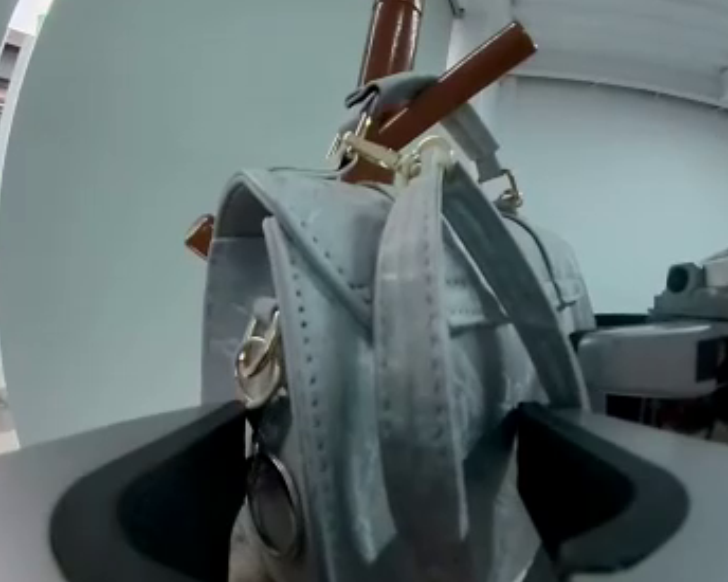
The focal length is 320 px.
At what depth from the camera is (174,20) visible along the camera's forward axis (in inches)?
14.97

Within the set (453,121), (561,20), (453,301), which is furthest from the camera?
(561,20)

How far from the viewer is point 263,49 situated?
1.832 feet

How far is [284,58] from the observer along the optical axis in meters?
0.62

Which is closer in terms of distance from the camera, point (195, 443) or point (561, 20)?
point (195, 443)

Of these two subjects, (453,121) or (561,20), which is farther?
(561,20)

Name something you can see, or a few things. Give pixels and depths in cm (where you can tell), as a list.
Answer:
- backpack (381,434)
- slanted peg (453,92): 13.7 cm

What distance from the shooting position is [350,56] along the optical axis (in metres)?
0.82

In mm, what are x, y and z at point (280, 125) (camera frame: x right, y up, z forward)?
(-201, 384, 677)

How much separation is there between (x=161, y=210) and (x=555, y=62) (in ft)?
9.93

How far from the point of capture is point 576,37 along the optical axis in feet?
5.55

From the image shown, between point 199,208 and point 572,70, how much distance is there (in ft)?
9.71

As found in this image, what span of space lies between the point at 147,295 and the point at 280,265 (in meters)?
0.56

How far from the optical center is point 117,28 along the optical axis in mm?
314

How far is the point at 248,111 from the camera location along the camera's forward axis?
0.59 meters

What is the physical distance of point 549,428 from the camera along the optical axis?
0.10 m

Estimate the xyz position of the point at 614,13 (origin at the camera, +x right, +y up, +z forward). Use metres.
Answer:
(1.711, 1.850, 1.312)

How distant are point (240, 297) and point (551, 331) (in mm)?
115
